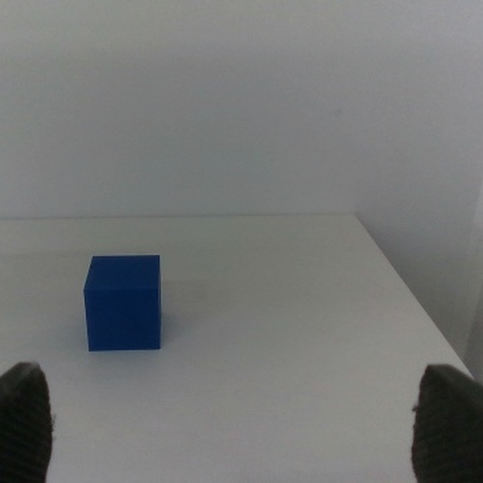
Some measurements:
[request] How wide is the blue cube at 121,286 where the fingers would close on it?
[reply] I'd estimate 5.0 centimetres.
